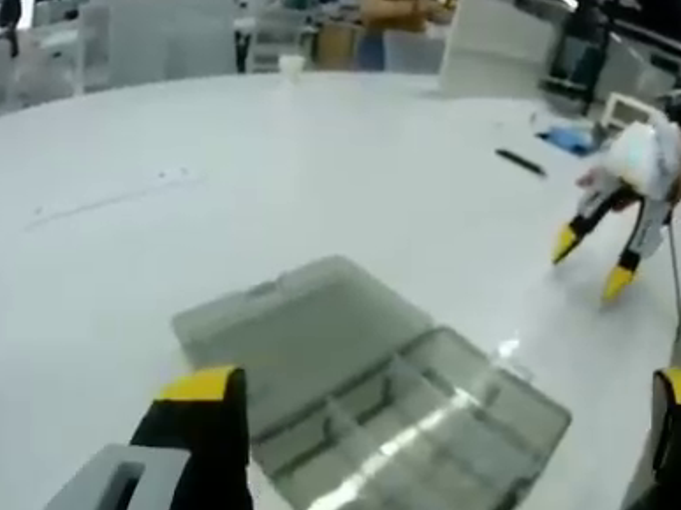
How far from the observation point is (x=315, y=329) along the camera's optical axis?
0.946ft

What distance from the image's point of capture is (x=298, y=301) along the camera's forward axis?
0.310 meters

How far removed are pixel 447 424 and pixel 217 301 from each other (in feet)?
0.626

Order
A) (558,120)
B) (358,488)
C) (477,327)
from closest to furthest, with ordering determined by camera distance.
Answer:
(358,488), (477,327), (558,120)

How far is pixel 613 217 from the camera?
0.540 metres

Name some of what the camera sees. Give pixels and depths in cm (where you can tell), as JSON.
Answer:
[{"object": "clear grey plastic box", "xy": [391, 421]}, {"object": "white table", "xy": [127, 247], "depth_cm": 35.6}]

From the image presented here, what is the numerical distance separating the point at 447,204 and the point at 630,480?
16.26 inches

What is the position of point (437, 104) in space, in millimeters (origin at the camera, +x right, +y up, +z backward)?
(267, 435, -993)

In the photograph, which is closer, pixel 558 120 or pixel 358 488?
pixel 358 488

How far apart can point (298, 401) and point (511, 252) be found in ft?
1.054

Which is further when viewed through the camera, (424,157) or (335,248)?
(424,157)

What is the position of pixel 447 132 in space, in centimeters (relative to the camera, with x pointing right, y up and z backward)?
(23.3, 27.3, -77.8)

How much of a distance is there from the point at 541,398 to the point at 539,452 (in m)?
0.042

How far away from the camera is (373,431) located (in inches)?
9.37

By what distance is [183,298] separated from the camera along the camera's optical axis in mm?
316

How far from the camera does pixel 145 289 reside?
316 millimetres

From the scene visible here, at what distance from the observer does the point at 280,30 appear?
260.1cm

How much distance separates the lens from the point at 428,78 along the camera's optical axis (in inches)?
54.62
